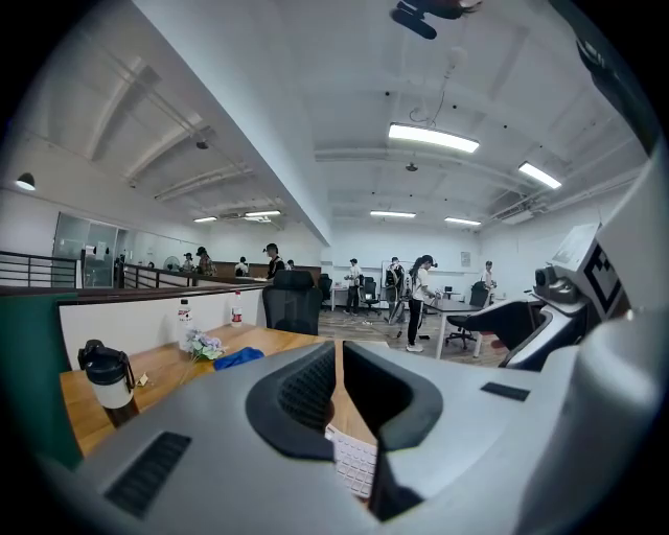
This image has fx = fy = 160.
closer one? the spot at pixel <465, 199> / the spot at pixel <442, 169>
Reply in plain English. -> The spot at pixel <442, 169> is closer to the camera.
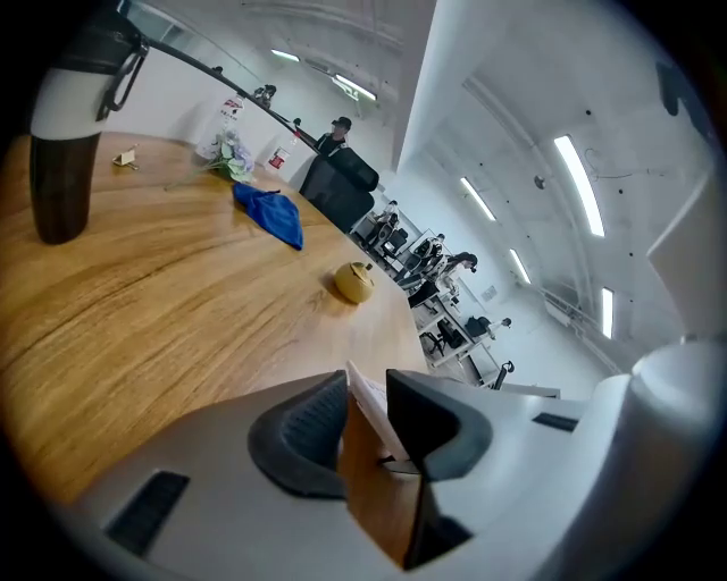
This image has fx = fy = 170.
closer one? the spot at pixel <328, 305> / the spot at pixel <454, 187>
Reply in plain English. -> The spot at pixel <328, 305> is closer to the camera.
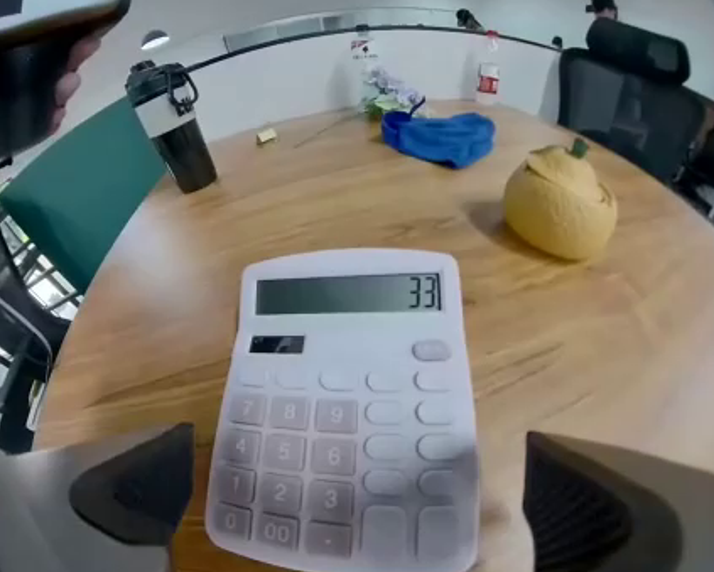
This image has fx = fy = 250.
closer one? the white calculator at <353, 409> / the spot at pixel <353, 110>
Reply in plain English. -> The white calculator at <353, 409> is closer to the camera.
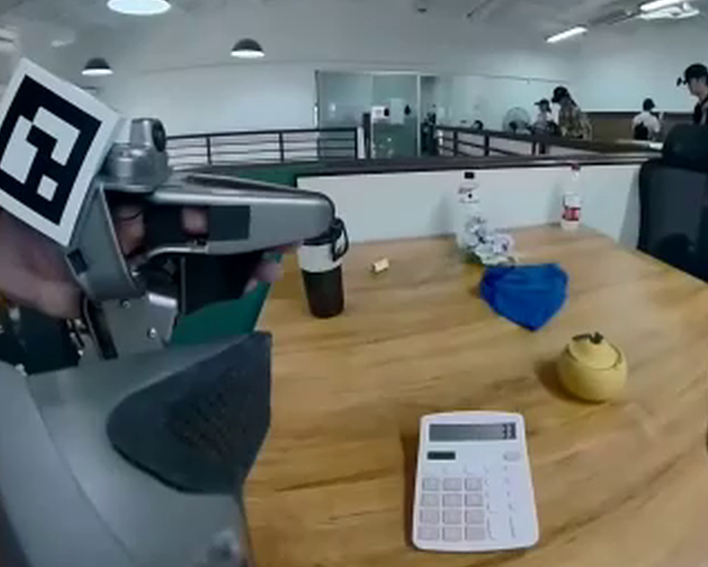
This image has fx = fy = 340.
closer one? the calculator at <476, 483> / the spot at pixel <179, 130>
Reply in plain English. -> The calculator at <476, 483> is closer to the camera.
